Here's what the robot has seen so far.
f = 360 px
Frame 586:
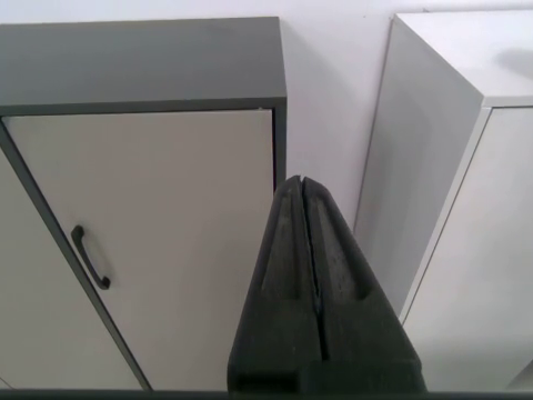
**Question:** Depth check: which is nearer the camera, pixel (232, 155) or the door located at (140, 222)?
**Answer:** Going with pixel (232, 155).

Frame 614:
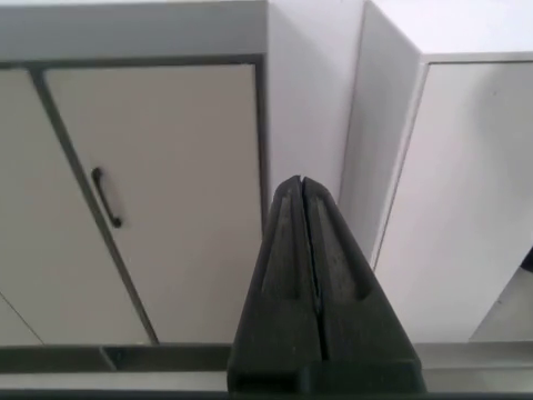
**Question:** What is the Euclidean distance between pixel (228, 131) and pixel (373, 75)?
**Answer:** About 250 mm, straight-line.

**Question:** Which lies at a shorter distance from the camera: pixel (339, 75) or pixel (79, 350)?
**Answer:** The closer one is pixel (339, 75).

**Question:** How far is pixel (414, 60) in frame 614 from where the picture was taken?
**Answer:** It's 383 mm away.

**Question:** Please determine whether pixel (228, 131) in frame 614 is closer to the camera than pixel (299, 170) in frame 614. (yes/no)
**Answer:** yes

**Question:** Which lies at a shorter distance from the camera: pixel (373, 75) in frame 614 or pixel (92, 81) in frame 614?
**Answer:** Pixel (92, 81) in frame 614.

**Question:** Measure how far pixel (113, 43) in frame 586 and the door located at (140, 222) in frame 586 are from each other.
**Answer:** approx 228 mm

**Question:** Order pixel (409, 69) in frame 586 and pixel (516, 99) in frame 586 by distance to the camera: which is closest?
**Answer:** Pixel (516, 99) in frame 586, I think.

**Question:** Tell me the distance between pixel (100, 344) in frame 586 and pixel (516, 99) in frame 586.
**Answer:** Just about 592 mm.

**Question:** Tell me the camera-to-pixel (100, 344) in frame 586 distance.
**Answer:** It's 535 mm away.

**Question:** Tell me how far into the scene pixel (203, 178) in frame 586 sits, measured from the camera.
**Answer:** The depth is 342 mm.

